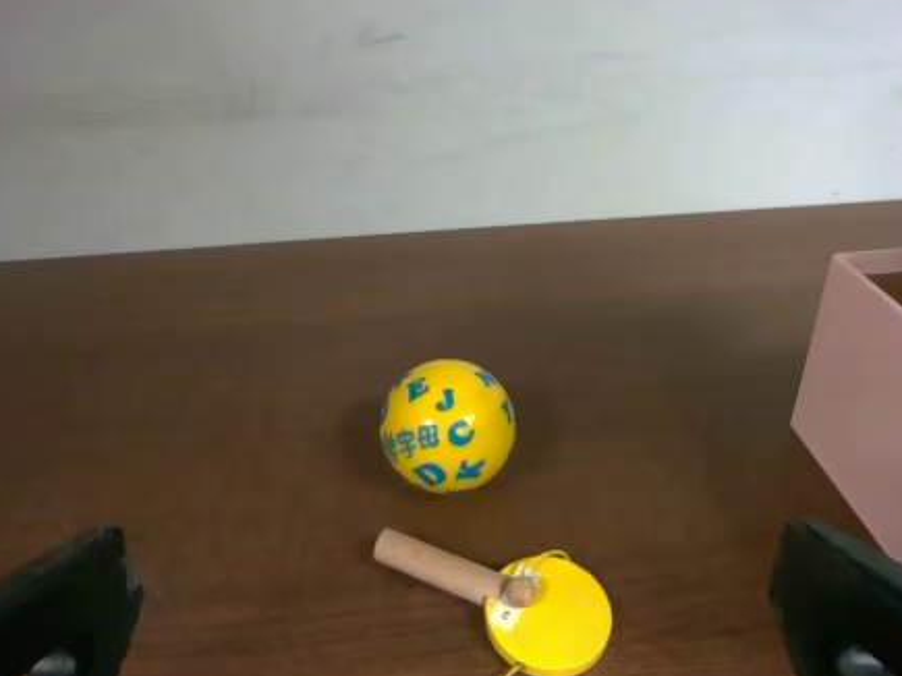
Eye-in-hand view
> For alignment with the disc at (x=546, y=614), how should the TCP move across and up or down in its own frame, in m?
Right: 0.035m and down: 0.148m
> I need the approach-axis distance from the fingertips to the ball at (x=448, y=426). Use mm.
179mm
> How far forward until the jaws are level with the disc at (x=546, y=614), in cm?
11.4cm
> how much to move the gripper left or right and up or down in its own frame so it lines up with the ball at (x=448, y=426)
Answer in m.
Left: 0.004m and down: 0.104m
